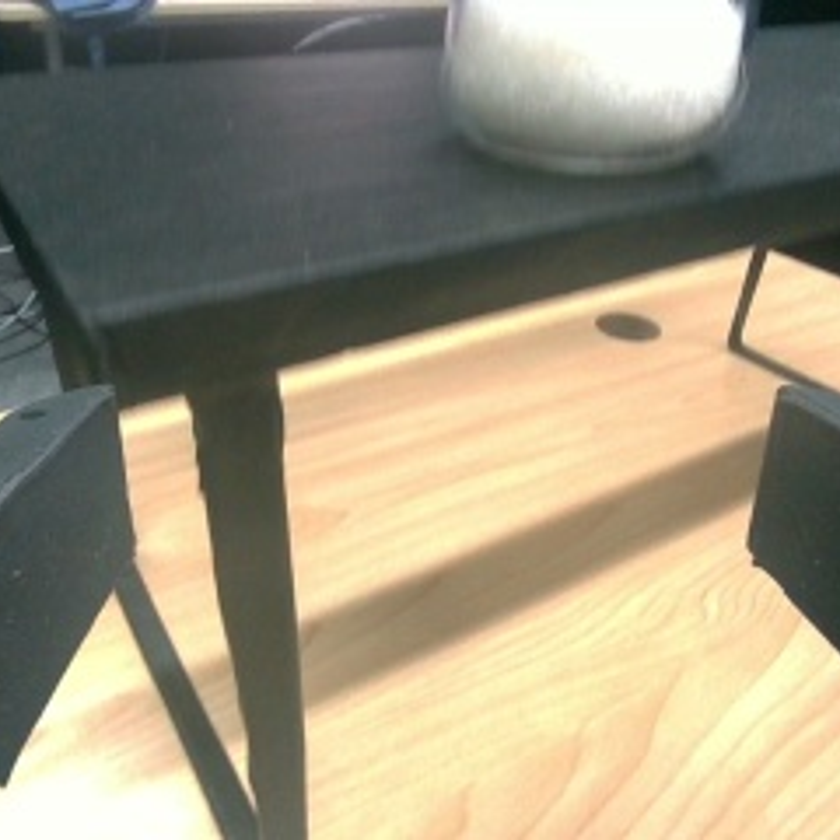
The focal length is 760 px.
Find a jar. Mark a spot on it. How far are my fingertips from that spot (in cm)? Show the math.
Where the fingertips would meet: pixel (449, 434), depth ~ 11.2 cm
Jar: pixel (589, 82), depth ~ 13.6 cm
Forward = object depth - fingertip depth = 13.6 - 11.2 = 2.4 cm
Right of the fingertips ~ 2.8 cm
Down from the fingertips ~ -6.3 cm
Straight-line distance = sqrt(forward**2 + right**2 + down**2) = sqrt(2.4**2 + 2.8**2 + (-6.3)**2) = 7.3 cm
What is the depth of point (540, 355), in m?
0.514
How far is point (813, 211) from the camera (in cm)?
16.1
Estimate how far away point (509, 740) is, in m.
0.271
